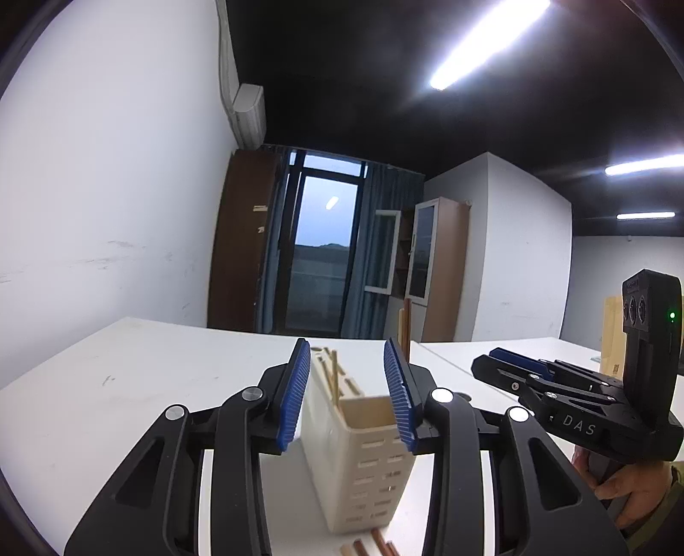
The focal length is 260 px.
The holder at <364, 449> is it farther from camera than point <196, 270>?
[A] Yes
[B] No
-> [B] No
